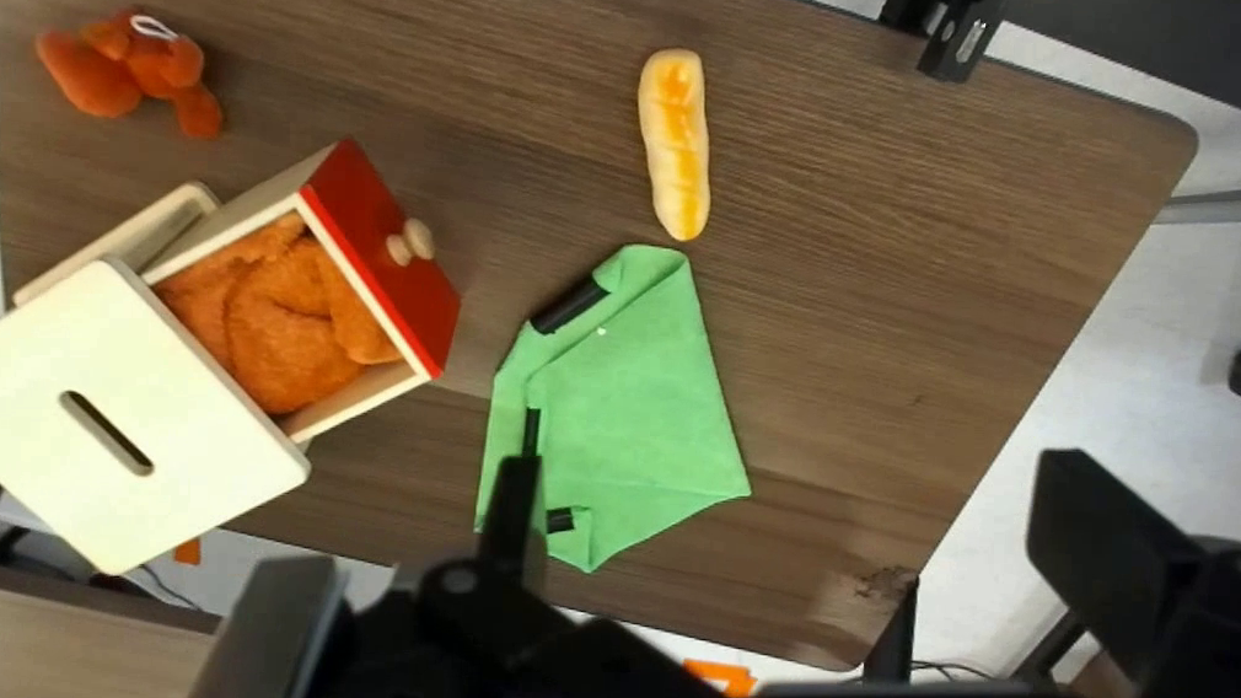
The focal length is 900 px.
Operator: how far is it the pulled-out drawer at x=366, y=229 to the toy at x=138, y=64
Answer in cm.
Robot: It comes to 14.9 cm.
Operator: Tell me the actual length of the bread at x=673, y=148. Answer in cm.
Robot: Around 10.2 cm long.
Operator: How far should the jaws open to grab the bread at x=673, y=148 (cm)?
Robot: Maybe 3.3 cm.
Operator: Checking: how far is the bread at x=673, y=148 from the cloth at x=640, y=399 (cm)?
Robot: Estimated: 17.4 cm.
Operator: Distance of the toy at x=138, y=64 from the lens (cm)?
Robot: 46.5 cm or so.
